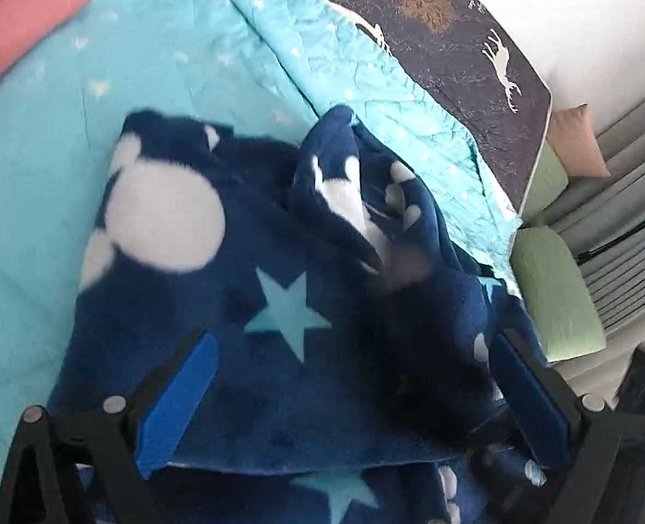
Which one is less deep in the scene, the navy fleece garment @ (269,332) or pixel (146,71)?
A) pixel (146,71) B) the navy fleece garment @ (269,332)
B)
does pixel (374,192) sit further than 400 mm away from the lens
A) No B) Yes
A)
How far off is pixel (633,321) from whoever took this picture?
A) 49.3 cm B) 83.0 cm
B)
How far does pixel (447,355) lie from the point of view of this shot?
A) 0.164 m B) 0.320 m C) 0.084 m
A)
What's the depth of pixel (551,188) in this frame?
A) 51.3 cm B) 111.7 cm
B)
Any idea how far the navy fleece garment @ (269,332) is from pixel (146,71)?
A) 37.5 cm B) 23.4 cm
B)
